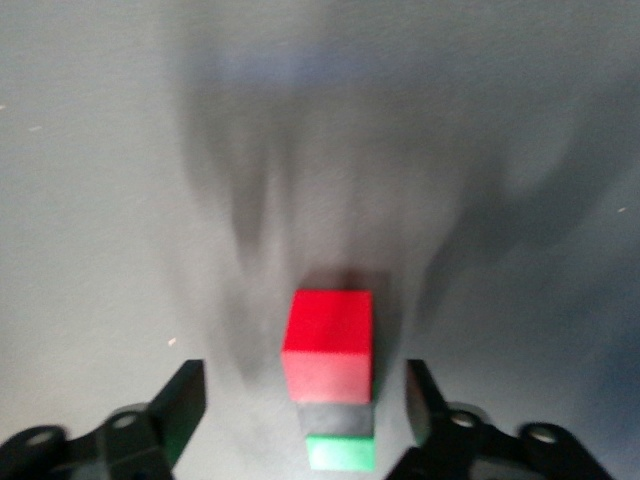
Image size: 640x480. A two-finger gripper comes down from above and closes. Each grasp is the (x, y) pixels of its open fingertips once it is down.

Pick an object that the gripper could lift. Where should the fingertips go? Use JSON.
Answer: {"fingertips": [[270, 332], [394, 334]]}

